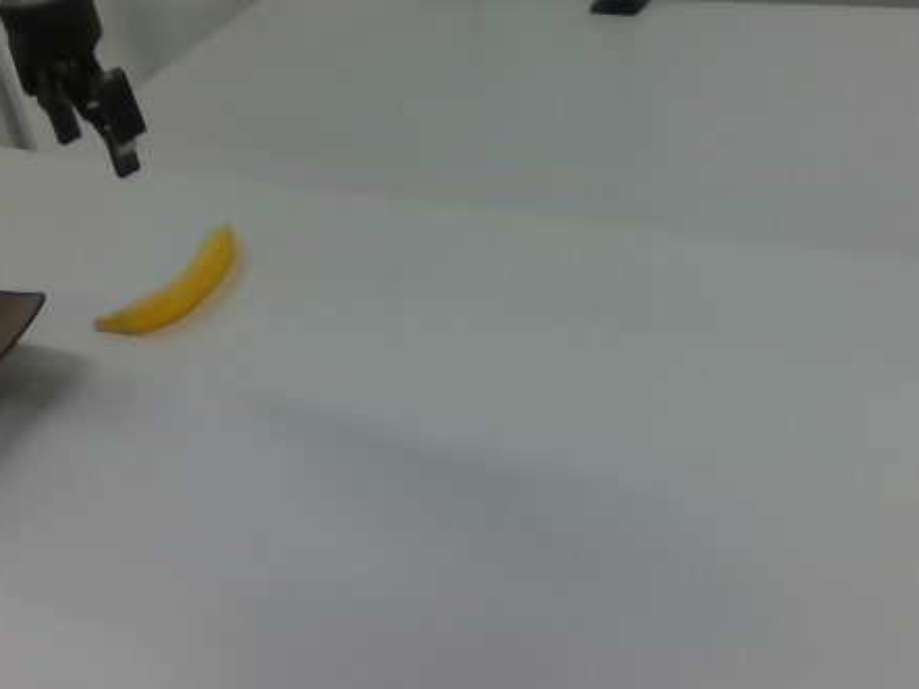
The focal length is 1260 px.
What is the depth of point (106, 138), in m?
1.061
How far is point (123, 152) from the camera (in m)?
1.075
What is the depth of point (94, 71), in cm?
103.8
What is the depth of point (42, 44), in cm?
101.4
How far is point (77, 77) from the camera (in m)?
1.040
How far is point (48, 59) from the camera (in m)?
1.023
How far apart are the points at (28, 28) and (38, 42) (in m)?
0.014
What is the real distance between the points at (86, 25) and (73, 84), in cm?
5.3
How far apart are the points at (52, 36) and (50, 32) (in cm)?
0.4
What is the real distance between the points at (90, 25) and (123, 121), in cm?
8.4
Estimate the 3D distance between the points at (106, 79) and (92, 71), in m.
0.024
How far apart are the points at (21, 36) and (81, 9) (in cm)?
5.2
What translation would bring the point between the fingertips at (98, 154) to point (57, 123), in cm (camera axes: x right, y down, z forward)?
-3.9, -2.9, 0.8
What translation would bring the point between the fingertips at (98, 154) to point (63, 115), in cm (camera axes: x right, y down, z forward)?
-3.4, -3.6, 0.9
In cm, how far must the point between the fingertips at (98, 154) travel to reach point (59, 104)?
5.8
